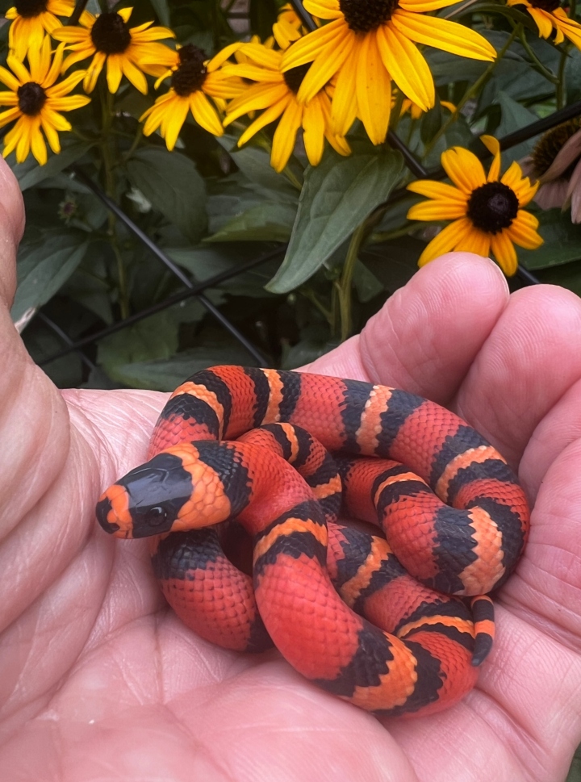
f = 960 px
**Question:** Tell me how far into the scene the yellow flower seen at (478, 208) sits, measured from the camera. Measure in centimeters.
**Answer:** 34.1 cm

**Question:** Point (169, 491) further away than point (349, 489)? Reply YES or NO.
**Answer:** NO

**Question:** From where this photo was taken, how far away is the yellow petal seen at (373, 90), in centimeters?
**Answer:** 29.8 cm

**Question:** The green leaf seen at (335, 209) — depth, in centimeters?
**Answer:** 31.2 cm

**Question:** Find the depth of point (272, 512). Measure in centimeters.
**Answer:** 30.5 cm

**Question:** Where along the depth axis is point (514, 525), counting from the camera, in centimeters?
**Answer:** 31.3 cm

